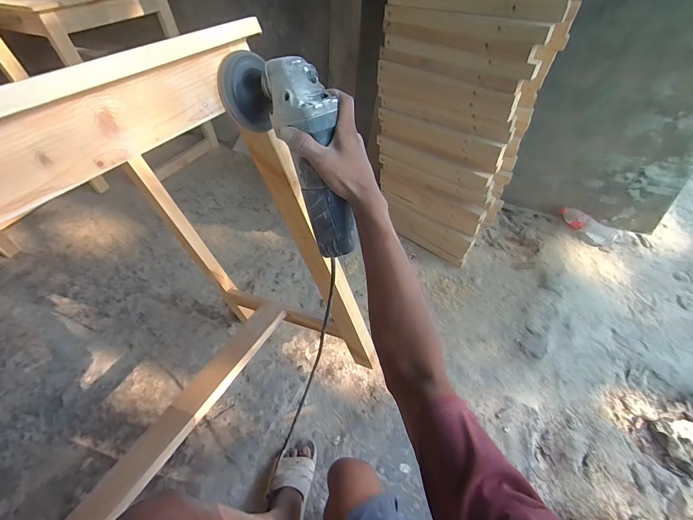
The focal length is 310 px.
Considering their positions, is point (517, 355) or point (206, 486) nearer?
point (206, 486)

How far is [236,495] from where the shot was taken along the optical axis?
0.779 meters

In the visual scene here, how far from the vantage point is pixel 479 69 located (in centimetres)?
79.8

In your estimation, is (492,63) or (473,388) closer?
(492,63)

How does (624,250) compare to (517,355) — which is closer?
(517,355)

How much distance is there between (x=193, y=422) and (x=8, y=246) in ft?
4.869

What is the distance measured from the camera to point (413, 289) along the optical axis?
0.391m

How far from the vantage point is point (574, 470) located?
89.3 cm

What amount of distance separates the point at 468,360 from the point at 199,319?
0.955 meters

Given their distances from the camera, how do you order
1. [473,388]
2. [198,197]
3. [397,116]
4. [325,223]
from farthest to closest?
[198,197] → [397,116] → [473,388] → [325,223]

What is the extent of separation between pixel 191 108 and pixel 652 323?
5.405ft

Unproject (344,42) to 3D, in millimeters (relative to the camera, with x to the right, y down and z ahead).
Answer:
(-8, -996, 1427)

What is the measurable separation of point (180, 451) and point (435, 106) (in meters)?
1.227

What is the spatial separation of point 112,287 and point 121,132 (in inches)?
47.75

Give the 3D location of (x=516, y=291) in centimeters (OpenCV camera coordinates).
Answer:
(64.7, 12.0, 118.4)

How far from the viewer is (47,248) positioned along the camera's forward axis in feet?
4.683

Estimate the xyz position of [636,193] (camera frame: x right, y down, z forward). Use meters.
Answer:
(1.143, -0.262, 1.228)

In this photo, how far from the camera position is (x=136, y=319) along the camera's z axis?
1.150 meters

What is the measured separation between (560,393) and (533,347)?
0.152 meters

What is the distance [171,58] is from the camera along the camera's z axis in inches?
13.02

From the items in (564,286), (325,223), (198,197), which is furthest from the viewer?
(198,197)

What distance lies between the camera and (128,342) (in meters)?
1.085

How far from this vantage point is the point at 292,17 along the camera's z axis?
5.272 ft
